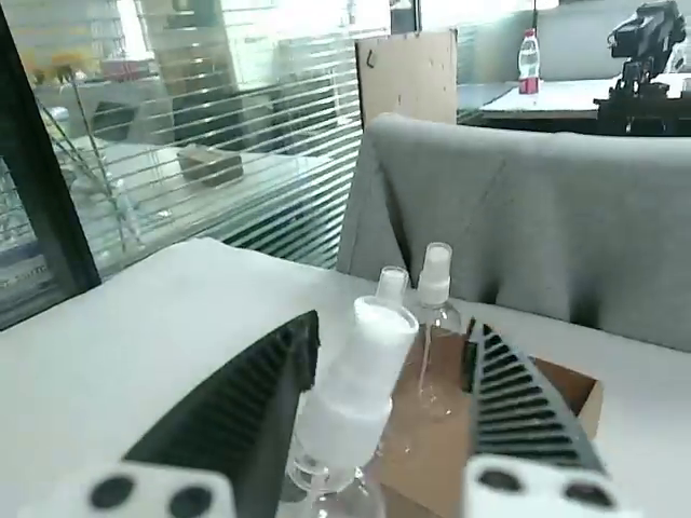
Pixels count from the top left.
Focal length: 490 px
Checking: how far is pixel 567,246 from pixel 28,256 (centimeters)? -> 63.7 cm
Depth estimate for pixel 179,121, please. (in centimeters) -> It's 78.6 cm away.
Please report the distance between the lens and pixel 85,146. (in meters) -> 0.675 m from the camera.
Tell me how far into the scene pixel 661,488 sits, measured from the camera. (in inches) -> It's 12.6 in away.
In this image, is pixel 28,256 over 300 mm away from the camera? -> Yes
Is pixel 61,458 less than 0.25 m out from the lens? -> No
